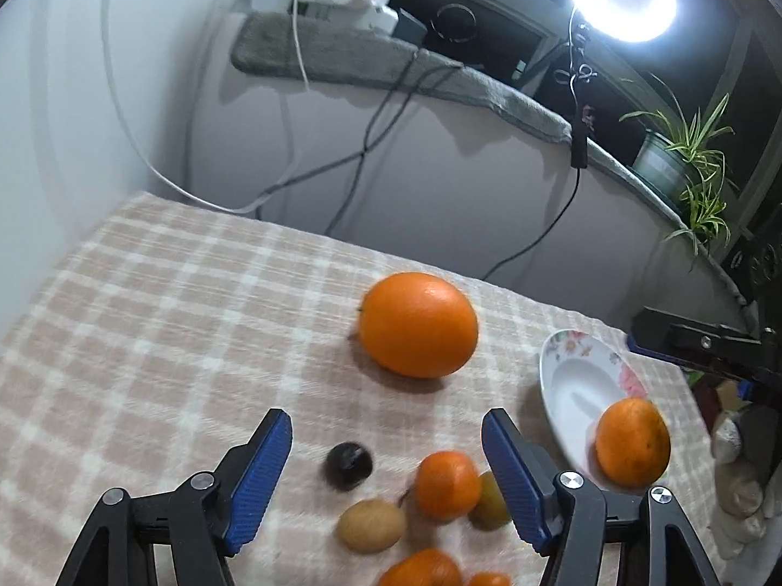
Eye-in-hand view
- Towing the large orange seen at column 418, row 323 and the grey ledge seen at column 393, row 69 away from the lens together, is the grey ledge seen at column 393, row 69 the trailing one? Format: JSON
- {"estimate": "no"}
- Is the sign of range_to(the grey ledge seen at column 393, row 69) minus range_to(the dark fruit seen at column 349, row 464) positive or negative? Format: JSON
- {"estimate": "positive"}
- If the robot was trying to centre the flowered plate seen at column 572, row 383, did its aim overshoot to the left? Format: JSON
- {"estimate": "yes"}
